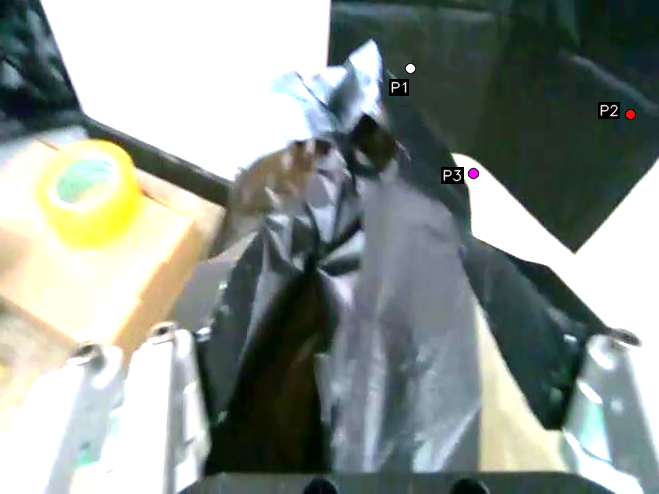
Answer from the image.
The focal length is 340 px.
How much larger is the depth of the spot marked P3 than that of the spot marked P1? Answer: 2.9 inches
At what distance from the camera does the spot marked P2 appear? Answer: 10.4 inches
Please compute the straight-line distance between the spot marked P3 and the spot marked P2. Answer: 6.0 inches
